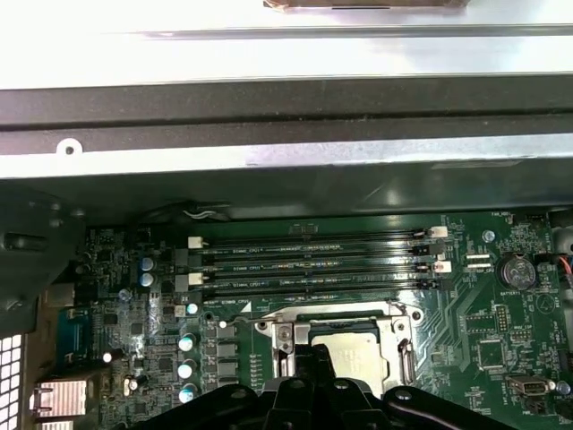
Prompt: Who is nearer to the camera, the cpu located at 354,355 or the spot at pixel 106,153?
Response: the spot at pixel 106,153

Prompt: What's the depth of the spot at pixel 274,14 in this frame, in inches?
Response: 10.3 inches

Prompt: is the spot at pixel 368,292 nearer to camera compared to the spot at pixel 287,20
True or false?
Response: true

